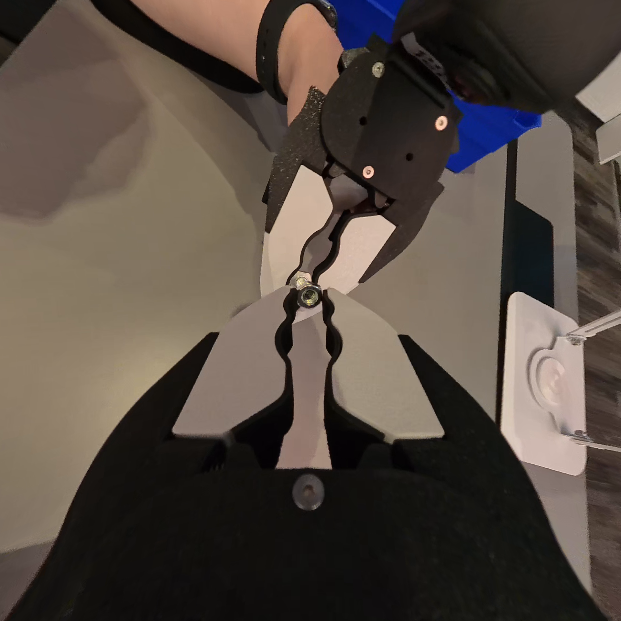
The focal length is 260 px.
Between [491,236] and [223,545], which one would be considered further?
[491,236]

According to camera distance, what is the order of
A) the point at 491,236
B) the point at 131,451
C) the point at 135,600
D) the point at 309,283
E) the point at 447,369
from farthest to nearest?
1. the point at 491,236
2. the point at 447,369
3. the point at 309,283
4. the point at 131,451
5. the point at 135,600

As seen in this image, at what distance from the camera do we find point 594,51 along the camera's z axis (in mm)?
59

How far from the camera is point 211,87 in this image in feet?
0.897

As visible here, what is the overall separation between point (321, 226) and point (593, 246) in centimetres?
284.1

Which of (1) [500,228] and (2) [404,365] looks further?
(1) [500,228]

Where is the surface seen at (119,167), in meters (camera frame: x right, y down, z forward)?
(-0.167, -0.125, 0.229)

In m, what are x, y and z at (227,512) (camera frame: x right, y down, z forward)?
(-0.014, 0.035, 0.046)

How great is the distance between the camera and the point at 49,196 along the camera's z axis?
207 millimetres

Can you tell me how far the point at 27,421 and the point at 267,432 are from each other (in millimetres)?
218

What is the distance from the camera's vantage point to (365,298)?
0.961 feet

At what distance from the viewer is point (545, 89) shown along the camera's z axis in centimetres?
6.5

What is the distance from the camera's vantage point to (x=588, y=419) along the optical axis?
1.550 meters

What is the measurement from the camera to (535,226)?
43.3 cm

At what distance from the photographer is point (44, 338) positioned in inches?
7.49

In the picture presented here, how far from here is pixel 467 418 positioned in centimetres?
6.6

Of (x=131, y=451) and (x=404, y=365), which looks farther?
(x=404, y=365)

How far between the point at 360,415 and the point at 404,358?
27 millimetres

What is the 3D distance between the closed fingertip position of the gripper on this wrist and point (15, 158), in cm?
26.1

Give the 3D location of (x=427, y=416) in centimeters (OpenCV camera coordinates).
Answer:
(3.0, 2.7, 6.7)

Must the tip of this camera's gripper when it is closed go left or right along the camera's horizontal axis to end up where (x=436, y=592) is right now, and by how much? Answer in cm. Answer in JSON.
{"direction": "right", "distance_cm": 1.9}

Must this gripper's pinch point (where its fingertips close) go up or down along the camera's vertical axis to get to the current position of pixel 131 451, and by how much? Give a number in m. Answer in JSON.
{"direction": "down", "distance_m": 0.041}

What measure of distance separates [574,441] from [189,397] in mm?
480

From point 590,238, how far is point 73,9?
294.2cm

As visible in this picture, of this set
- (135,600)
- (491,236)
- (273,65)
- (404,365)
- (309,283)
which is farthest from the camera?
(491,236)

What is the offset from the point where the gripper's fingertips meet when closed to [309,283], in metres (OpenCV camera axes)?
(0.000, -0.005, 0.001)

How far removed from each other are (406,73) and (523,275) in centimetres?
39.8
